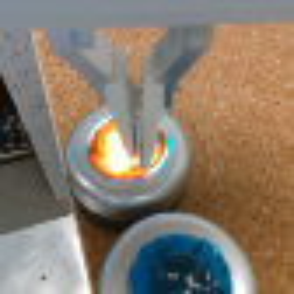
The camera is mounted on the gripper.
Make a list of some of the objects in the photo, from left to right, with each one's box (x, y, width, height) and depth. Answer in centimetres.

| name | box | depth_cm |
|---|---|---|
| silver metal canister | [66, 108, 123, 112] | 18.6 |
| silver blue round container | [98, 214, 158, 80] | 15.7 |

